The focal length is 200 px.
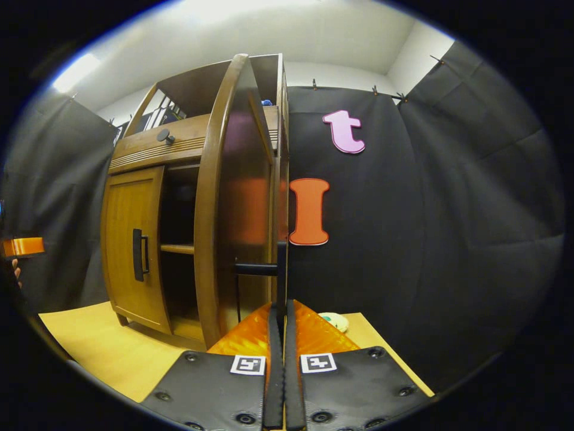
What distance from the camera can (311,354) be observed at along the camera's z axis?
6.4cm

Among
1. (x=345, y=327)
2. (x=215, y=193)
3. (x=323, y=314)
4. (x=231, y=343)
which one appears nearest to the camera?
(x=231, y=343)

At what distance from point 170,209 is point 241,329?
472mm

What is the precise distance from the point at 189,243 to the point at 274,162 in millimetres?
327

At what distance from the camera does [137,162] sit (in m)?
0.401

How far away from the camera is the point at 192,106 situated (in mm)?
763

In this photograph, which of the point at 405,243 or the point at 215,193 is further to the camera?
the point at 405,243

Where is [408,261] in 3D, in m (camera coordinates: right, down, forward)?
(0.553, 0.230, 0.723)

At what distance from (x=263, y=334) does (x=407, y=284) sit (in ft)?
2.925

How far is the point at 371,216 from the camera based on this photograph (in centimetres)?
77.4

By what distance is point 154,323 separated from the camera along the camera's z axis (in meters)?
0.361

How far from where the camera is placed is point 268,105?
43.4cm

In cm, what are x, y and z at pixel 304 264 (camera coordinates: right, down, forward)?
(7.3, 23.6, 78.2)

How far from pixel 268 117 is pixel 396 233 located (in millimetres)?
726

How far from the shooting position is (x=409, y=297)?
0.691 metres

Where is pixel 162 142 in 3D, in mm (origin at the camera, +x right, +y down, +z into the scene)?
(-333, -228, 405)

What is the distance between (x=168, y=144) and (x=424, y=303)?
119.6 centimetres

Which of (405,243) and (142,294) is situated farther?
(405,243)

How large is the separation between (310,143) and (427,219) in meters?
0.683

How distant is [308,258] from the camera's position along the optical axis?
30.81 inches

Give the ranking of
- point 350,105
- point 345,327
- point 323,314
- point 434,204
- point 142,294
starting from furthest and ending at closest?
point 350,105 → point 434,204 → point 323,314 → point 345,327 → point 142,294

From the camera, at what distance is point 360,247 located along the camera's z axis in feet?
2.512

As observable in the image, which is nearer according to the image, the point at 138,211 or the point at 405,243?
the point at 138,211
